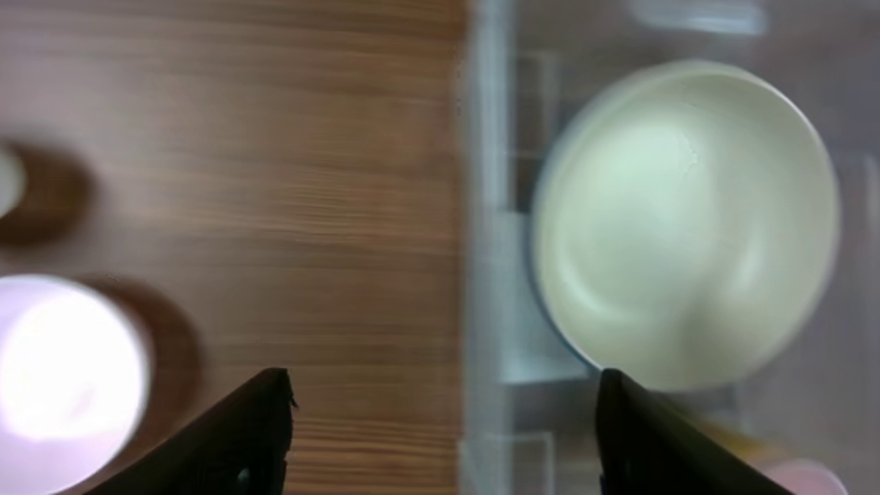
The correct sideways move for the gripper to line up with the cream bowl at pixel (685, 224) is to the right.
In this shot, the vertical image direction of the cream bowl at pixel (685, 224) with respect to the pink bowl at pixel (43, 382) is up.
To place the cream bowl at pixel (685, 224) at the pink bowl at pixel (43, 382), the robot would have to move it horizontally to the left in the image.
